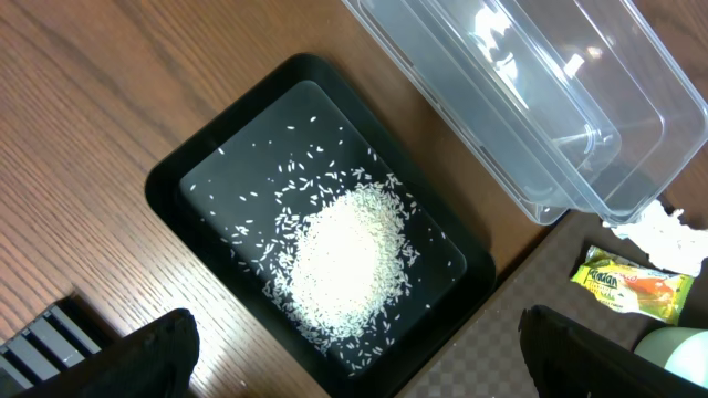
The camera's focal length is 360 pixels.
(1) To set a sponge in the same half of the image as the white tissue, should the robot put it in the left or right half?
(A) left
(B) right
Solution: B
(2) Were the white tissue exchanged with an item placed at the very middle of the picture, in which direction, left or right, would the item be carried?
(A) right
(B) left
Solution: A
